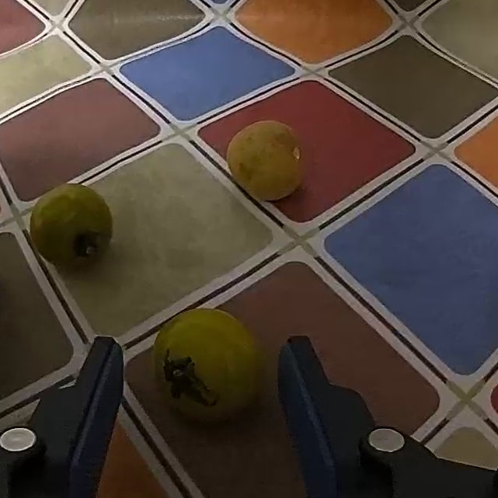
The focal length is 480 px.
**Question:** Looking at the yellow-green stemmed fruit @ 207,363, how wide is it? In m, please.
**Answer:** 0.026 metres.

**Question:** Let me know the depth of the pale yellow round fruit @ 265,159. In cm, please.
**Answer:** 15.8 centimetres.

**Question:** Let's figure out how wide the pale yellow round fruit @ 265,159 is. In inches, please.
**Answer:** 1.0 inches.

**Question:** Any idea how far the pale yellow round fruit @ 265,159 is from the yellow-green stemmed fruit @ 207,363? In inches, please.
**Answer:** 3.0 inches.

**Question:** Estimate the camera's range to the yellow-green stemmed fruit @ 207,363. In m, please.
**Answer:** 0.109 metres.

